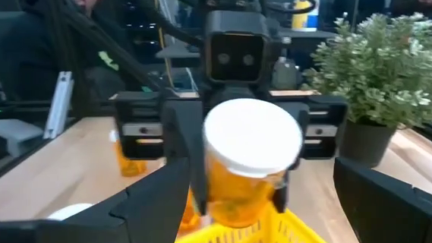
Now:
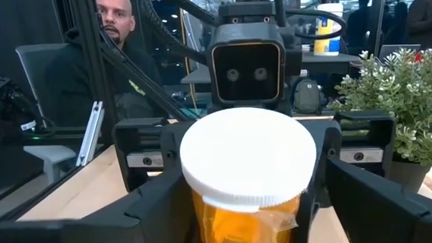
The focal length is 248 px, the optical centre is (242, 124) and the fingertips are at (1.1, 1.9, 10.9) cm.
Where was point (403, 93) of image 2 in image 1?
[374, 57]
